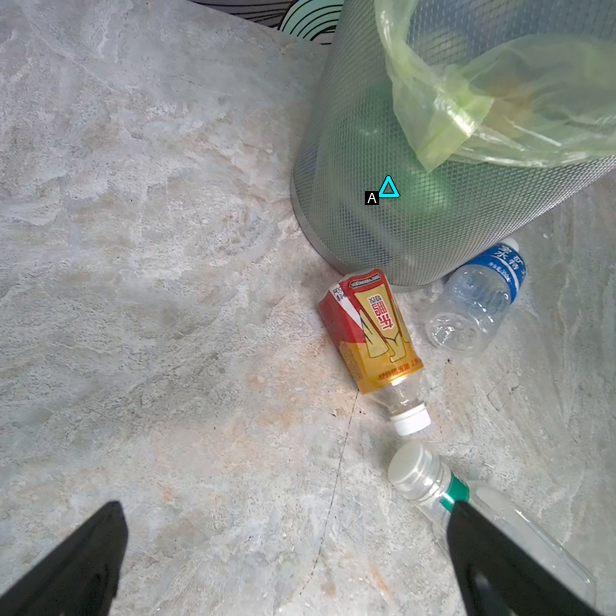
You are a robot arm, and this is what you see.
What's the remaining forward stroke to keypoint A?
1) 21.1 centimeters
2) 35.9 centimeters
1
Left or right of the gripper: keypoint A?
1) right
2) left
1
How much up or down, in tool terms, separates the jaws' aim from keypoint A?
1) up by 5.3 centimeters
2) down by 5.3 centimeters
1
